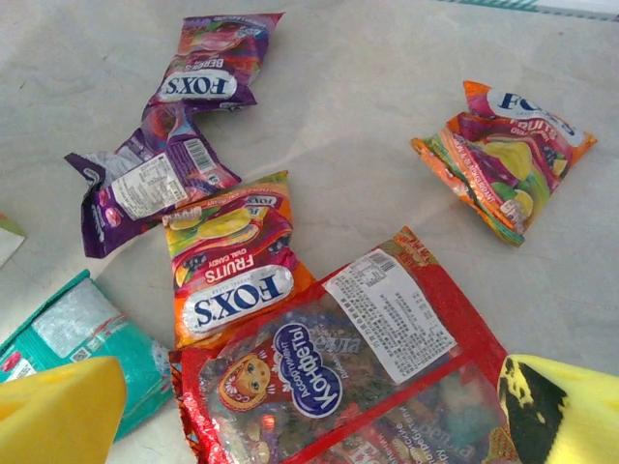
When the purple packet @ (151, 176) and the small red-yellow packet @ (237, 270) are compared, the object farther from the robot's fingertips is the purple packet.
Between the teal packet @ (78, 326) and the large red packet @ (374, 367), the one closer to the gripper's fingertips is the large red packet.
